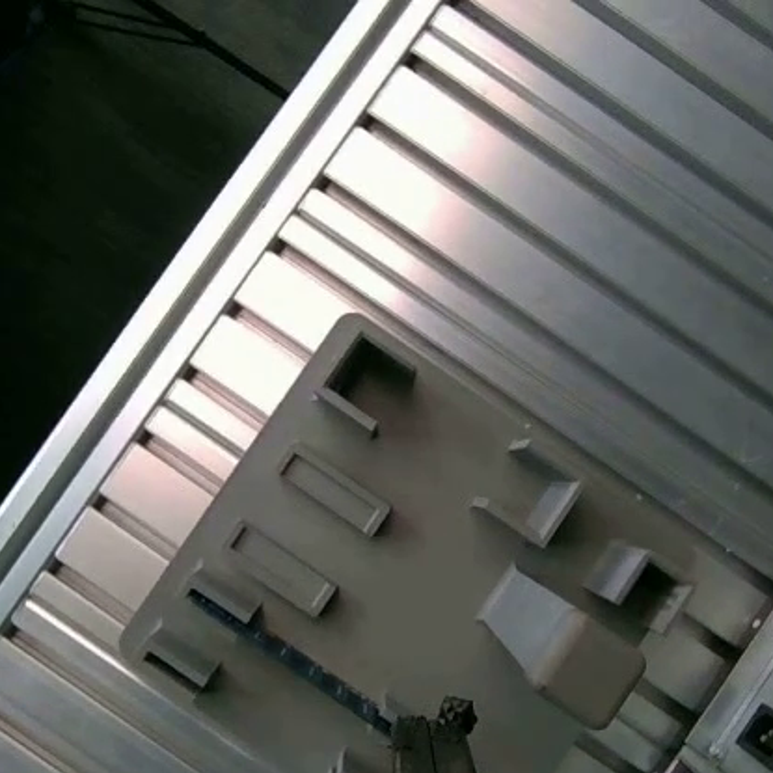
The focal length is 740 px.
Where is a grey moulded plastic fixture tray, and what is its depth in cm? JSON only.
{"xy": [403, 539], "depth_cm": 36.9}
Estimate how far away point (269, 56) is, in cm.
123.9
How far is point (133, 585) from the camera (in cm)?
37.3
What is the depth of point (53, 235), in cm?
123.1
